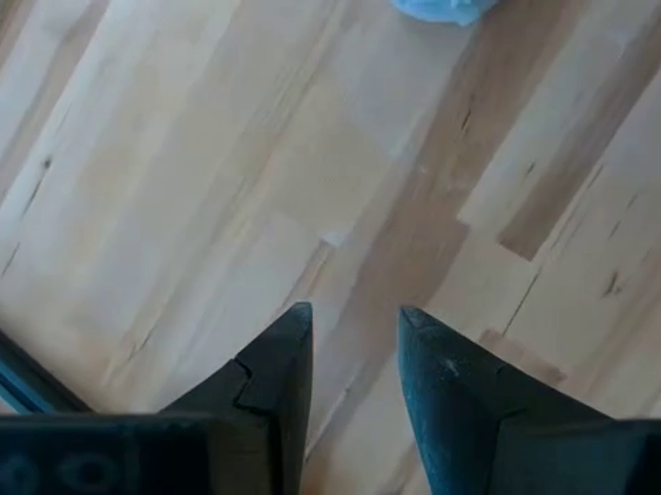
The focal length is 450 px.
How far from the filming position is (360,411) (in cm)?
24.3

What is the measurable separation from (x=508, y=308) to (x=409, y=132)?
0.107 meters

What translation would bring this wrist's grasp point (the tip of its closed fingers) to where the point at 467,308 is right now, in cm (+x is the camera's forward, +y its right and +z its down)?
(12.5, 6.4, 1.2)

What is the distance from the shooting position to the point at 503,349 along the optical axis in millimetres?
230

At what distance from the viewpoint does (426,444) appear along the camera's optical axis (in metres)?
0.085

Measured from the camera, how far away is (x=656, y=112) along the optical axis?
0.221 meters

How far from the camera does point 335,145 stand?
255 mm

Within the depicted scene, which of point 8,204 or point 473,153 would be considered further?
point 8,204

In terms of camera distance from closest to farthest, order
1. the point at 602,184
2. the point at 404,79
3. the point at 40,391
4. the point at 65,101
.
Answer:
1. the point at 602,184
2. the point at 404,79
3. the point at 40,391
4. the point at 65,101

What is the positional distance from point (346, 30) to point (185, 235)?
0.154m

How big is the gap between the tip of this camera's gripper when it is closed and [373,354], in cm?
14.0

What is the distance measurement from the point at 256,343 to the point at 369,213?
0.173m

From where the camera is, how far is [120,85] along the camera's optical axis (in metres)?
0.289

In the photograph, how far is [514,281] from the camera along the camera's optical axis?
230mm

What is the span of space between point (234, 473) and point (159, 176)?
0.865 feet

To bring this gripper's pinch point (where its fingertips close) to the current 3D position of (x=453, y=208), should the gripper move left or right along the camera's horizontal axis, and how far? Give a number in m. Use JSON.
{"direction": "right", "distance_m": 0.058}

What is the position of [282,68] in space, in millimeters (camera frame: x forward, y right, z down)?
(265, -28, -107)

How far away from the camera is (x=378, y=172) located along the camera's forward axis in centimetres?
24.9

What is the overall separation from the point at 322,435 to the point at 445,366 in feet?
0.633

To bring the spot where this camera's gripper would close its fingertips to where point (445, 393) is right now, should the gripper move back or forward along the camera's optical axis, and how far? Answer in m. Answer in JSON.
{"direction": "back", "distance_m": 0.034}

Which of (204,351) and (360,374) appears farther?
(204,351)

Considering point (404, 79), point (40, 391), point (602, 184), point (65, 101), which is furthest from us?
point (65, 101)

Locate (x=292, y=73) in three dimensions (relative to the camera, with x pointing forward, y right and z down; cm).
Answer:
(26.3, -2.2, -10.3)

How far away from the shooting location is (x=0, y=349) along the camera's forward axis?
0.943 feet

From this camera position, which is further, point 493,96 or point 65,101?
point 65,101

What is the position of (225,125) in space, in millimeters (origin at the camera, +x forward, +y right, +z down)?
(271, -64, -74)
